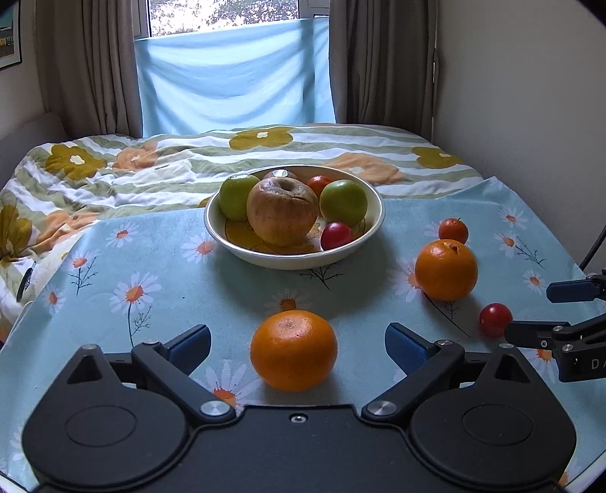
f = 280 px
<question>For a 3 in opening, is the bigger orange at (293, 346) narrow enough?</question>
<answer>Yes.</answer>
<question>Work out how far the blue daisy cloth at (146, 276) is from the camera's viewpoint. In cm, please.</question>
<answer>Measured from the camera, the blue daisy cloth at (146, 276) is 27.7 cm away.</answer>
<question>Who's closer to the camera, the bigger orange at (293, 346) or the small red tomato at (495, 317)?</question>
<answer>Comparing how far the bigger orange at (293, 346) and the small red tomato at (495, 317) are from the camera, the nearer is the bigger orange.</answer>
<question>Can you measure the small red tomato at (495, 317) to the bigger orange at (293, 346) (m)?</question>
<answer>The direct distance between the small red tomato at (495, 317) and the bigger orange at (293, 346) works out to 0.173 m.</answer>
